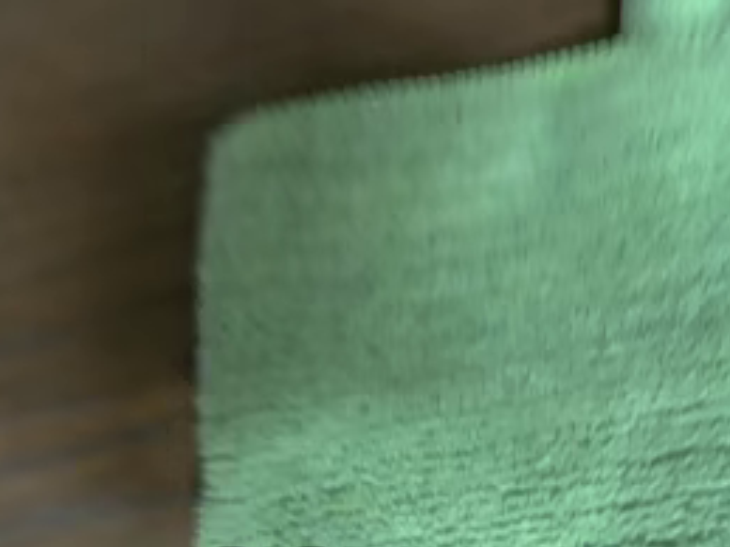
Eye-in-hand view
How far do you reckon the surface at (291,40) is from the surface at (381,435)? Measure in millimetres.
83 millimeters
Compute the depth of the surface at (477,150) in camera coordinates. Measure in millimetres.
189 millimeters
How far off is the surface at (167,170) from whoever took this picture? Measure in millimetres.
183 millimeters
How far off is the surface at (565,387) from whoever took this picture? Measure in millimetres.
185 millimeters
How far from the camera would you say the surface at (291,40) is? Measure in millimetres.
192 millimeters
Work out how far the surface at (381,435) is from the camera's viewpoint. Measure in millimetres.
179 millimeters
